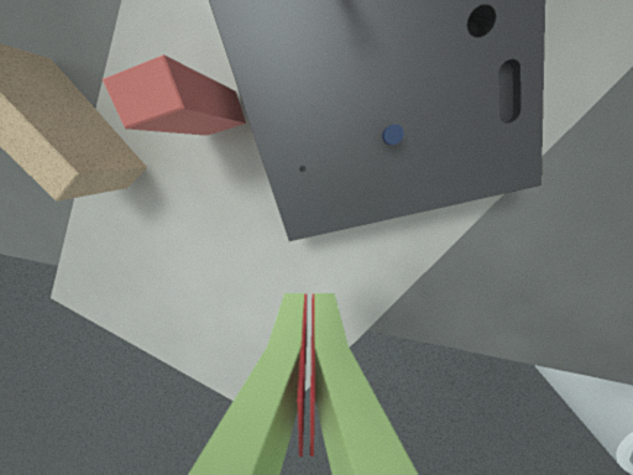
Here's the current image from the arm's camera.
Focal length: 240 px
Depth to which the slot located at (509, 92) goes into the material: 0.006 m
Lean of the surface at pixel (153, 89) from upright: 90°
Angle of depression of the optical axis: 68°
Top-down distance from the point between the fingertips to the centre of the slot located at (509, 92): 0.131 m
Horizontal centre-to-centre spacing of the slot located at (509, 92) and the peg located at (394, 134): 0.060 m
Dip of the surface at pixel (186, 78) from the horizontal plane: 90°
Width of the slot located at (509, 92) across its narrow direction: 0.010 m
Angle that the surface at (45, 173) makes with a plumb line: 90°
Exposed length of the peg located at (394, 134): 0.009 m
